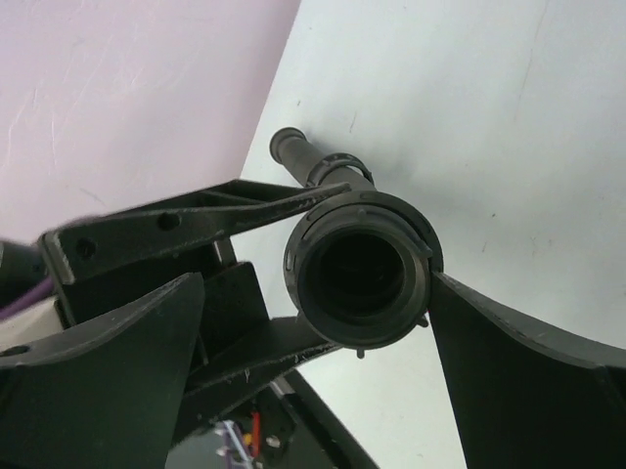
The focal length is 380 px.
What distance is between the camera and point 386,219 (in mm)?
147

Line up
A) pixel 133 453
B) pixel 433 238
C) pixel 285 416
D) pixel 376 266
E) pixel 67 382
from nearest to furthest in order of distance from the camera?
pixel 67 382
pixel 133 453
pixel 433 238
pixel 376 266
pixel 285 416

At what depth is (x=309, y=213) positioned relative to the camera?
162mm

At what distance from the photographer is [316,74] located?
565 mm

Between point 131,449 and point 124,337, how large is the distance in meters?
0.03

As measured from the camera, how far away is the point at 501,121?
1.103ft

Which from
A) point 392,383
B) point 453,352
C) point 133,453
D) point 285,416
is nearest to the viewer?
point 133,453

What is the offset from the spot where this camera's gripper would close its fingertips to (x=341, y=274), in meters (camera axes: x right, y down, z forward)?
(0.012, 0.000, 0.023)

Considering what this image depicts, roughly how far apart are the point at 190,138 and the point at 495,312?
660mm

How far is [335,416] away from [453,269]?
0.21 m

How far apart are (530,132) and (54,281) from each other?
344mm

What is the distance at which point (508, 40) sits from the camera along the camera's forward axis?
1.129ft

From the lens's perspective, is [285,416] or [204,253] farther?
[285,416]

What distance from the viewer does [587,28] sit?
29.6 centimetres

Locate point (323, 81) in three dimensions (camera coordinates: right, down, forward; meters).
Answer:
(0.008, -0.224, 0.549)

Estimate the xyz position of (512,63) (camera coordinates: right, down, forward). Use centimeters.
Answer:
(17.4, -15.5, 33.8)

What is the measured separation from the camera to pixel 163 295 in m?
0.12

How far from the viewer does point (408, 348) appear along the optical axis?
0.37 metres

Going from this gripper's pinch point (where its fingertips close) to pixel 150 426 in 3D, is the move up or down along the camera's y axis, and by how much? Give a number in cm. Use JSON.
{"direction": "down", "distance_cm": 3.4}

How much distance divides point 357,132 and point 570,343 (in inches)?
16.74

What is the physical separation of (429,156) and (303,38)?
1.164 ft

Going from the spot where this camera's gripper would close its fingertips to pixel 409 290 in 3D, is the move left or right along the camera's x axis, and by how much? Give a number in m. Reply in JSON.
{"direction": "right", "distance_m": 0.038}

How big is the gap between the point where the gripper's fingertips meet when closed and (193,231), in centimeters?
5.9

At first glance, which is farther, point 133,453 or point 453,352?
point 453,352

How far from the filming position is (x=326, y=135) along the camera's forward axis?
523mm

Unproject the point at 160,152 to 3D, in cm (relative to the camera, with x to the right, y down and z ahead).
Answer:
(-26.9, -14.4, 65.3)

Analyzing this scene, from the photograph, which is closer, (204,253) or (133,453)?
(133,453)
